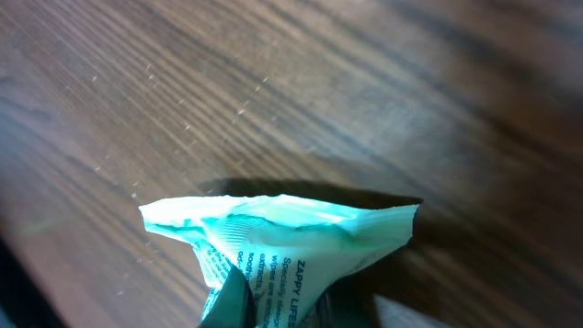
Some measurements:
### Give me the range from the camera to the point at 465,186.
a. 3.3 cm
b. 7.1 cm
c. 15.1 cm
b. 7.1 cm

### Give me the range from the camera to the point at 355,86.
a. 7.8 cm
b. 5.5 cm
a. 7.8 cm

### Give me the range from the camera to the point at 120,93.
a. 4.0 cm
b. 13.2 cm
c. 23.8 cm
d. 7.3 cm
b. 13.2 cm

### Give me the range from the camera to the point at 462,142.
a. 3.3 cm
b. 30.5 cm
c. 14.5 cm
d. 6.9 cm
d. 6.9 cm

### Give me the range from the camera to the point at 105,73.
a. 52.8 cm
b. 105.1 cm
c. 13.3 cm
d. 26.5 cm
c. 13.3 cm

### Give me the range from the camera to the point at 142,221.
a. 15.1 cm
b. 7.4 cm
a. 15.1 cm

